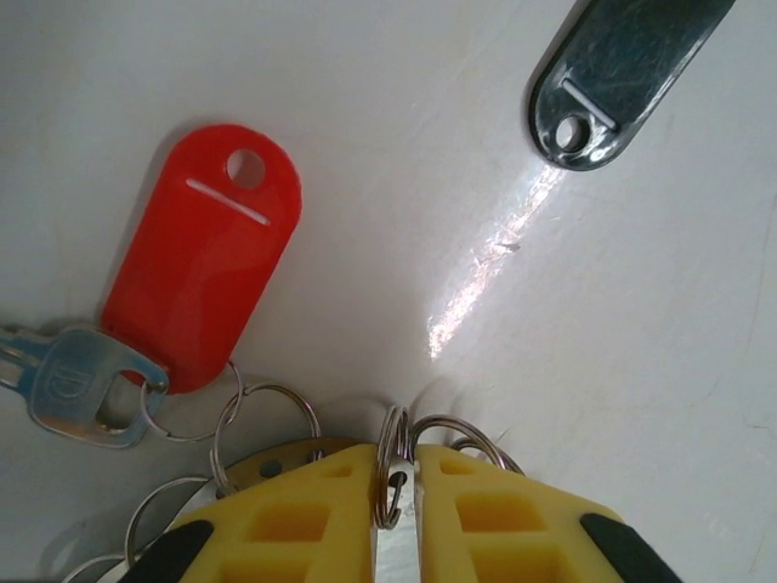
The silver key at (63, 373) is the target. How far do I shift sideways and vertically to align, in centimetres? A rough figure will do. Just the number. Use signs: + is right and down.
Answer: [-6, -3]
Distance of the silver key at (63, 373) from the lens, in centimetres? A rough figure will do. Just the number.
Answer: 8
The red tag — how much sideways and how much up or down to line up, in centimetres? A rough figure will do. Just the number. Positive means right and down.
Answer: [-3, -5]
